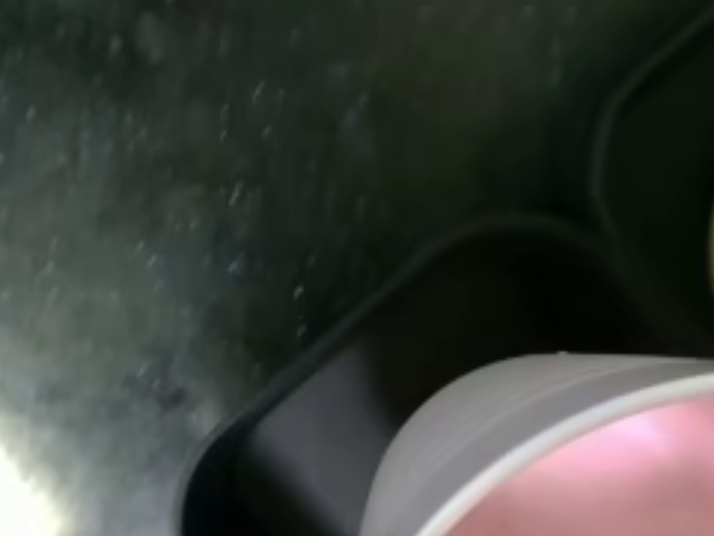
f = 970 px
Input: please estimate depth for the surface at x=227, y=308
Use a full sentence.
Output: In this image, the depth of the surface at x=227, y=308 is roughly 19.3 centimeters.
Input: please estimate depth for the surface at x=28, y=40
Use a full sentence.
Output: In this image, the depth of the surface at x=28, y=40 is roughly 18.7 centimeters.
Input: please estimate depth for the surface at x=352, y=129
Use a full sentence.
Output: In this image, the depth of the surface at x=352, y=129 is roughly 19.5 centimeters.
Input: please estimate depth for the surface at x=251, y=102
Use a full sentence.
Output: In this image, the depth of the surface at x=251, y=102 is roughly 19.2 centimeters.
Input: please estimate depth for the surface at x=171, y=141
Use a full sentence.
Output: In this image, the depth of the surface at x=171, y=141 is roughly 19.0 centimeters.
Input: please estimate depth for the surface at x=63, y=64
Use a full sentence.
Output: In this image, the depth of the surface at x=63, y=64 is roughly 18.8 centimeters.
